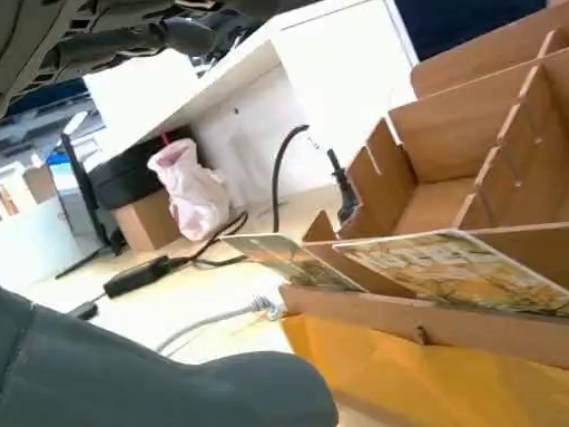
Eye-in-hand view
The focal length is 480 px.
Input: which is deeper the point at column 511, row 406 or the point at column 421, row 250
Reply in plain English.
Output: Depth comparison of the point at column 511, row 406 and the point at column 421, row 250: the farther is the point at column 511, row 406.
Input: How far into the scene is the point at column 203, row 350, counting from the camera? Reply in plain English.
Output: The camera sees the point at column 203, row 350 at a depth of 15.8 inches.
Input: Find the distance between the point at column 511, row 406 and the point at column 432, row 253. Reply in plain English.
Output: The estimated distance from the point at column 432, row 253 to the point at column 511, row 406 is 2.8 inches.
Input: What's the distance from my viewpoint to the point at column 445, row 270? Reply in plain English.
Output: From the viewpoint of this photo, the point at column 445, row 270 is 5.0 inches away.
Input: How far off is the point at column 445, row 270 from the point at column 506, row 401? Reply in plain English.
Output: The actual distance between the point at column 506, row 401 and the point at column 445, row 270 is close to 2.3 inches.
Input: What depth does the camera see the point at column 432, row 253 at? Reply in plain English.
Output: From the viewpoint of this photo, the point at column 432, row 253 is 4.6 inches away.
